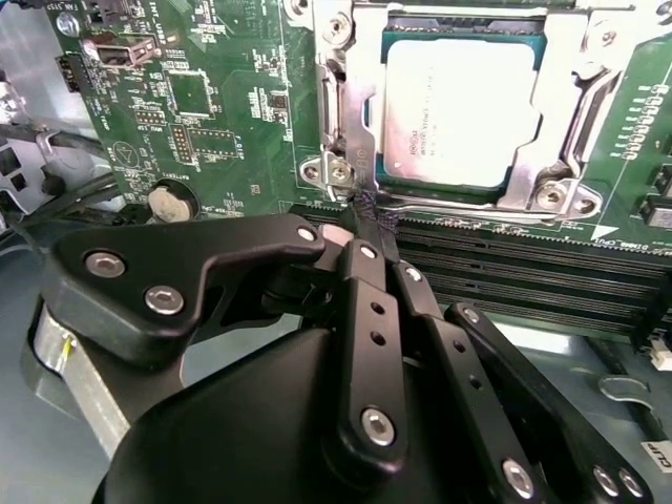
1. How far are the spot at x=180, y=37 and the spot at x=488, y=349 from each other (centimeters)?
About 13.7cm apart.
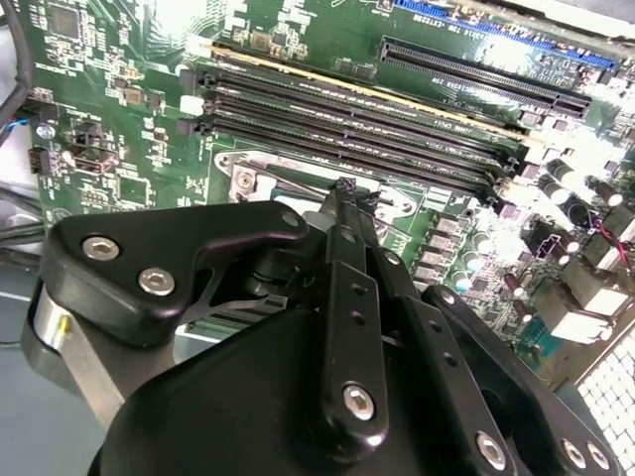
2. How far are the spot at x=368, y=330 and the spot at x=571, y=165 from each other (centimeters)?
About 16.2cm apart.
